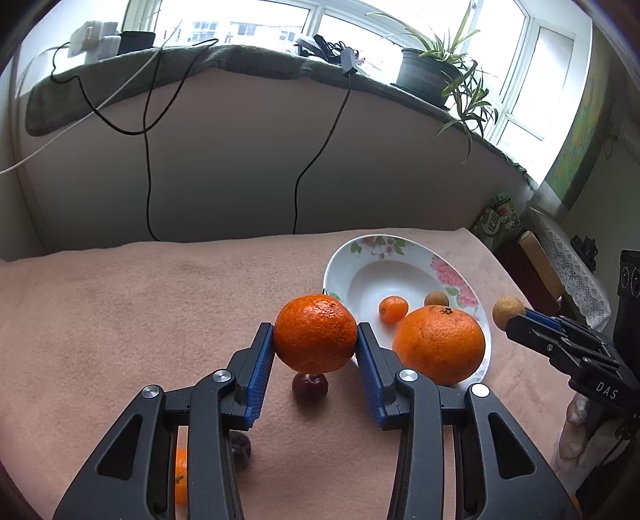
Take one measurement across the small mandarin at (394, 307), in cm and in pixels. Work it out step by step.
Actual size: about 2.8 cm
Edge pixels: (380, 320), (404, 299)
Size in pixels = sqrt((404 - 380)^2 + (320 - 299)^2) = 32 px
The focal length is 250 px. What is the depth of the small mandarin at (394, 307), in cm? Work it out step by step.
Distance from the camera = focal length * actual size / size in pixels = 250 * 2.8 / 32 = 21.9 cm
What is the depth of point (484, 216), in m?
0.69
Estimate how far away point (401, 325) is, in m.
0.17
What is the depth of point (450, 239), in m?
0.37
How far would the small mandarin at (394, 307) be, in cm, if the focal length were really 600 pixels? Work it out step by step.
Distance from the camera = focal length * actual size / size in pixels = 600 * 2.8 / 32 = 52.5 cm
